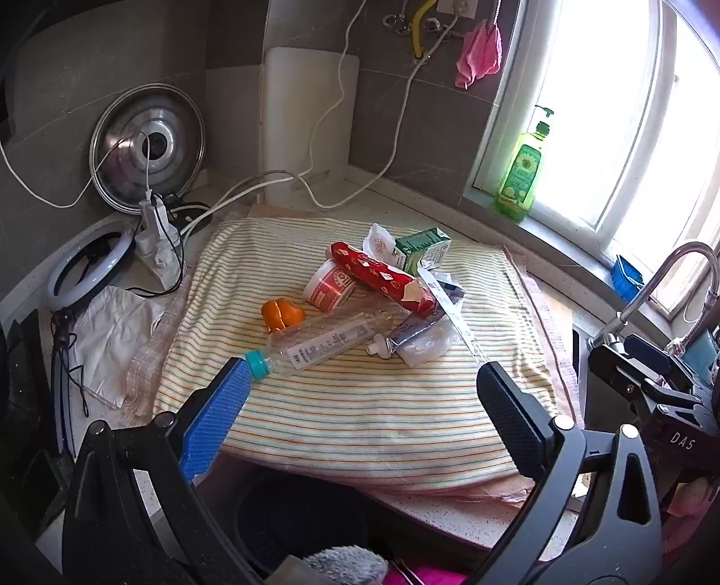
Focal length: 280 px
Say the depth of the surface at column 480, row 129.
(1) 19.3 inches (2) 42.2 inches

(1) 19.3 inches

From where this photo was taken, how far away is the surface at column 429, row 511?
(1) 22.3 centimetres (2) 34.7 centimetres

(1) 22.3 centimetres

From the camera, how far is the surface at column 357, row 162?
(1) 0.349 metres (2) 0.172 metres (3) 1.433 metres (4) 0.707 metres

(4) 0.707 metres

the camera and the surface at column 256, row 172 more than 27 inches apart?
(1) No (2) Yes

(1) No

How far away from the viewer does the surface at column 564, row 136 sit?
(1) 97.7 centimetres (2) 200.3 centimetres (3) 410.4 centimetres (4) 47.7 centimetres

(4) 47.7 centimetres

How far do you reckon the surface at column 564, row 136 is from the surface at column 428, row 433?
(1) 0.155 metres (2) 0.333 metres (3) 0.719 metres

(3) 0.719 metres

